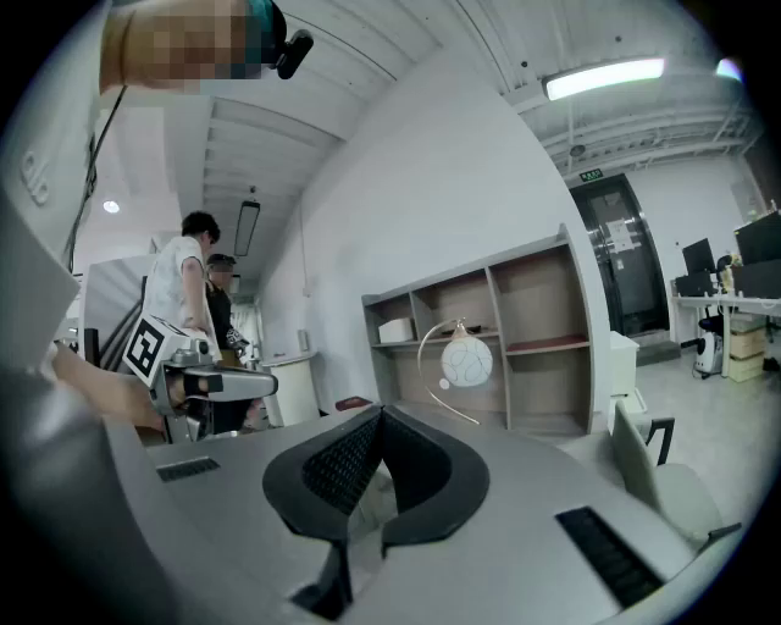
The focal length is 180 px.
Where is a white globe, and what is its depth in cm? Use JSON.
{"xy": [467, 361], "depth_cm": 41.7}
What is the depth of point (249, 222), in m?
1.705
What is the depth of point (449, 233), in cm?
76.0
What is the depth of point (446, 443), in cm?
6.7
